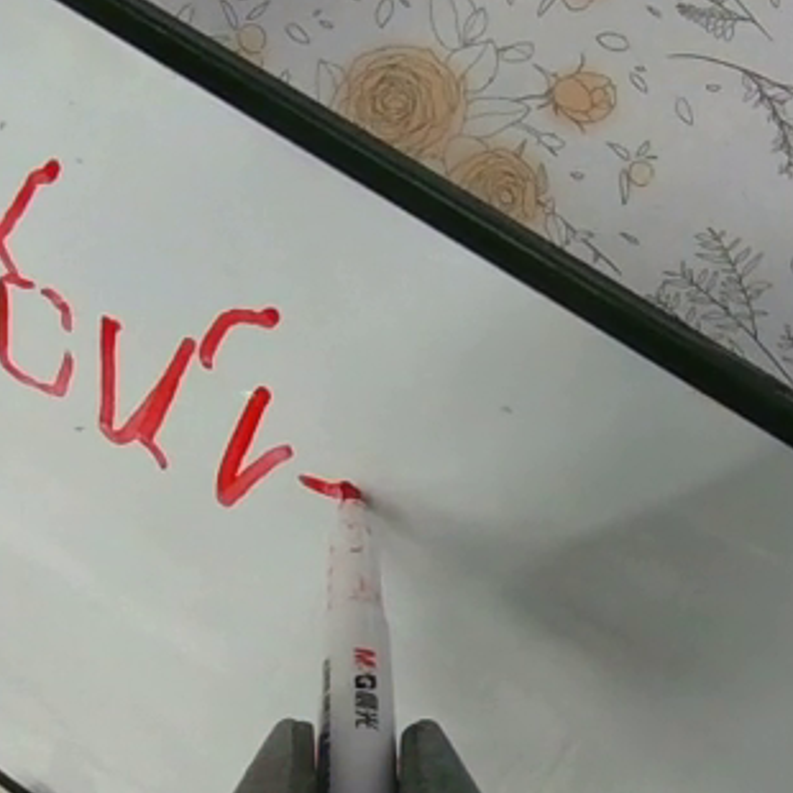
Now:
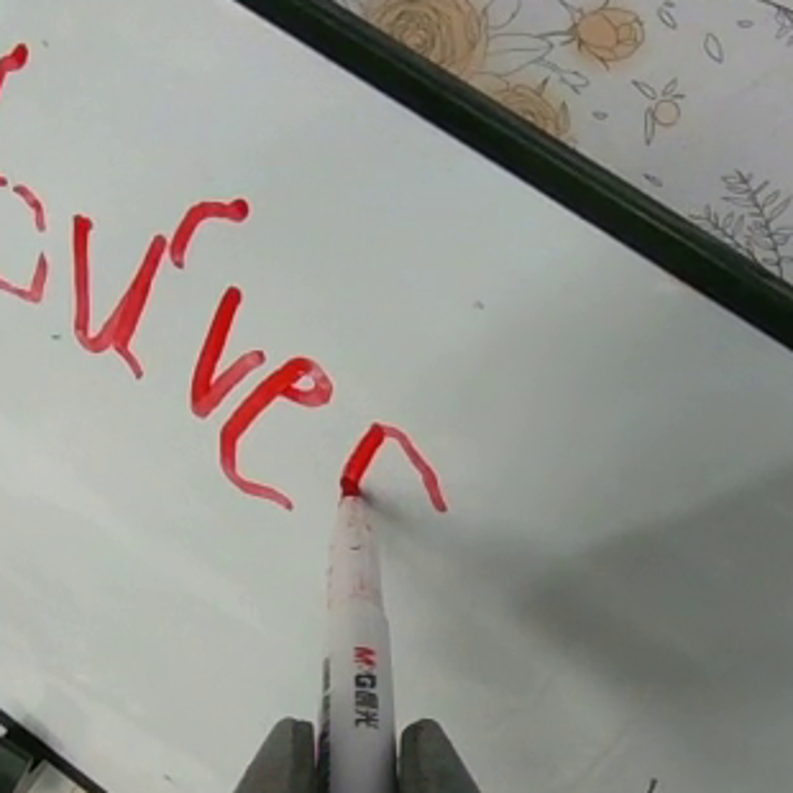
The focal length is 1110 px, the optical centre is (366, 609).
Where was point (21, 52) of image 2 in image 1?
[53, 167]
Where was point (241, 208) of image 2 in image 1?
[272, 315]
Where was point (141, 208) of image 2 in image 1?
[169, 311]
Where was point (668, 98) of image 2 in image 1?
[642, 159]
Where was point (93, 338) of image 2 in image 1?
[117, 431]
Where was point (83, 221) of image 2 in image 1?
[110, 322]
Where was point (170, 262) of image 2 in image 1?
[198, 362]
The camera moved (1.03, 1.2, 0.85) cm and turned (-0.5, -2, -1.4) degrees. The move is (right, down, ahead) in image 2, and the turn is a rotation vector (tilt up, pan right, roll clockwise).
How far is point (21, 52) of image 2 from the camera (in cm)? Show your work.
In image 1: (53, 167)
Lens distortion: small
Corrected for the turn = (53, 167) rotated by (0.5, 2, 1.4) degrees = (104, 153)
Shift in y = 153 - 52 = 101 px
Pixels from centre = 153 - 609 = -456 px
Depth = (focal length * move down - pixels from centre * move ahead) / shift = (1110 * 1.2 - (-456) * 0.85) / 101 = (1332 - (-387.6)) / 101 = 1719.6 / 101 = 17.0 cm
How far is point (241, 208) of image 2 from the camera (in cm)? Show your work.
In image 1: (272, 315)
Lens distortion: small
Corrected for the turn = (272, 315) rotated by (0.5, 2, 1.4) degrees = (318, 304)
Shift in y = 304 - 208 = 96 px
Pixels from centre = 304 - 609 = -305 px
Depth = (focal length * move down - pixels from centre * move ahead) / shift = (1110 * 1.2 - (-305) * 0.85) / 96 = (1332 - (-259.25)) / 96 = 1591.25 / 96 = 16.6 cm
